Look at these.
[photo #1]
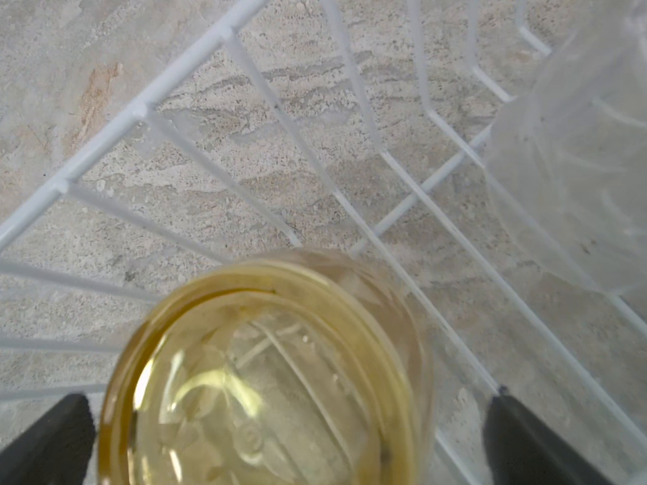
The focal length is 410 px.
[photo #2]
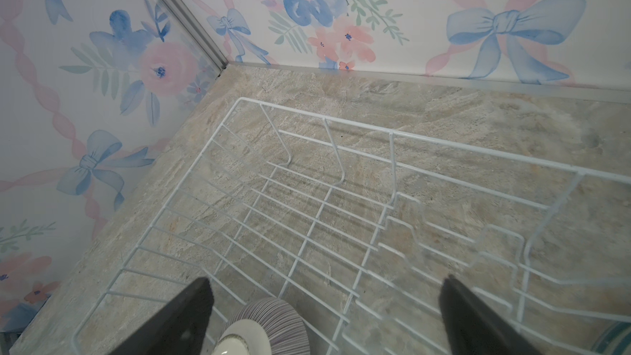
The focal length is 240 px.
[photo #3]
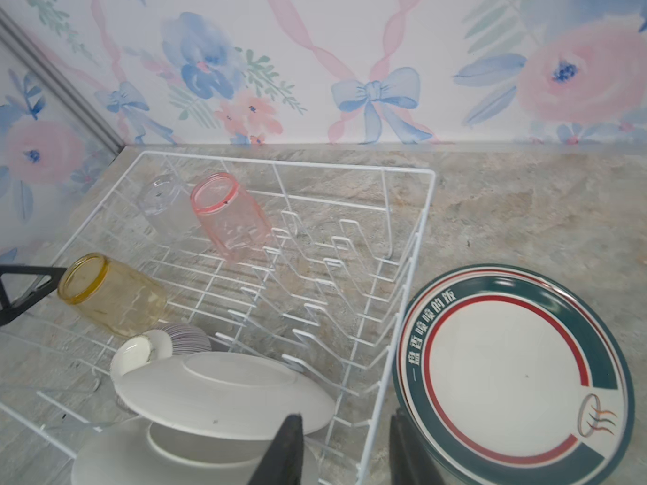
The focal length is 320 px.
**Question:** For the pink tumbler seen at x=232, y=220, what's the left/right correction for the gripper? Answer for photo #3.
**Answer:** 13.8 cm to the left, roughly.

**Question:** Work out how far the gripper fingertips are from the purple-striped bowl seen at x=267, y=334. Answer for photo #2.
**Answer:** I'd put it at 19.3 cm.

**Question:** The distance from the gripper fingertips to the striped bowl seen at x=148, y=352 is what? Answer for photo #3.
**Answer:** Looks like 31.9 cm.

